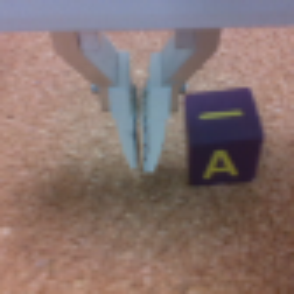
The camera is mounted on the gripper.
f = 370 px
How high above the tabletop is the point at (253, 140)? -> Its height is 0.03 m.
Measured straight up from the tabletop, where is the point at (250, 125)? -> Its height is 0.04 m.
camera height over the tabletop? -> The camera is at 0.16 m.
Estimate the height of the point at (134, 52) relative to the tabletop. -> It's 0.00 m up.
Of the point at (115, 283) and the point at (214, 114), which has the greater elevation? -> The point at (214, 114) is higher.
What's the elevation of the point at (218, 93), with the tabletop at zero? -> Its height is 0.04 m.
